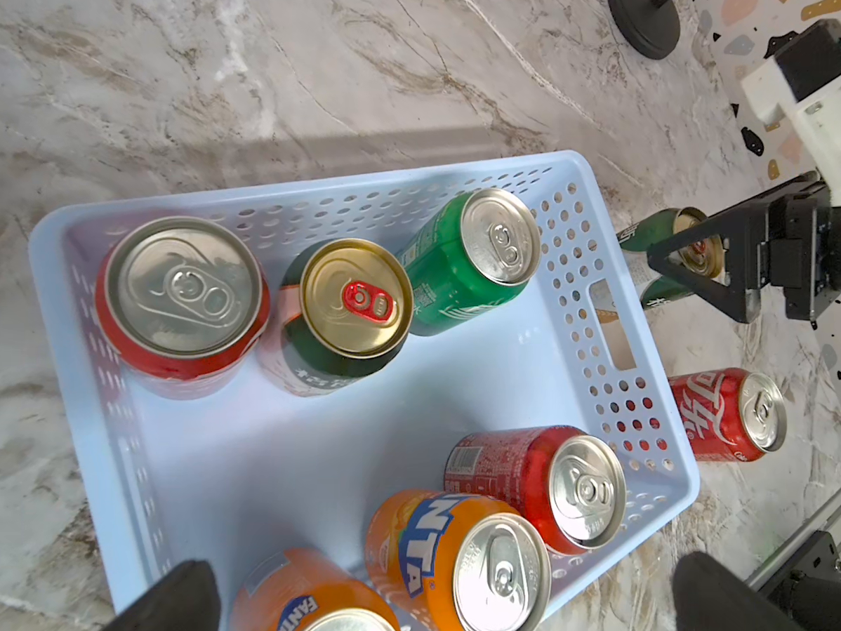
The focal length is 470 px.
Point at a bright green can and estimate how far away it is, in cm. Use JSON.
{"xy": [473, 255], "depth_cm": 25.2}
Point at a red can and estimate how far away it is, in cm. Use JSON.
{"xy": [730, 404], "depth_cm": 33.5}
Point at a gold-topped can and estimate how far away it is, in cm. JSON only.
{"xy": [337, 331], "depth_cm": 20.9}
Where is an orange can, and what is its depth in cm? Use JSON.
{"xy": [454, 553], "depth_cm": 21.3}
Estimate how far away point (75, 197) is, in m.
0.272
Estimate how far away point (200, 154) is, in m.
0.310
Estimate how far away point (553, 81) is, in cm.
48.8
